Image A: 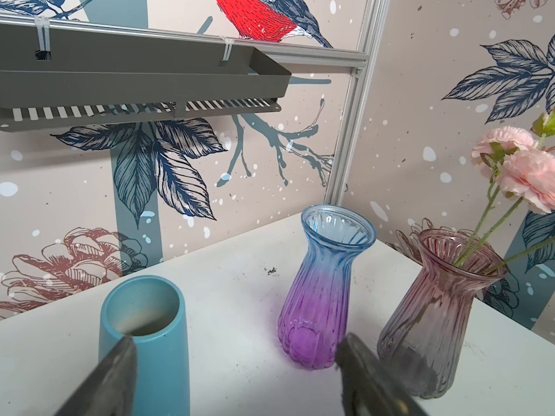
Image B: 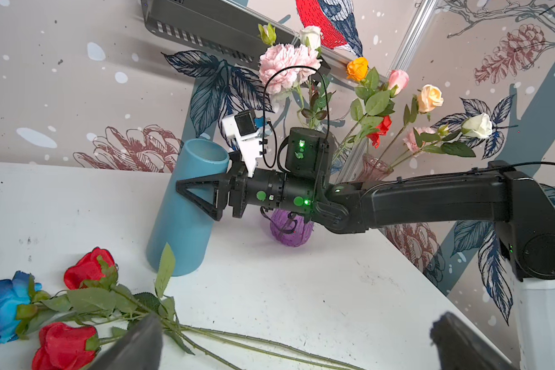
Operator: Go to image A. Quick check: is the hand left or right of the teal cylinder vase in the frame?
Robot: right
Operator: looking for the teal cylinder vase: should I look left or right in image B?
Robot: left
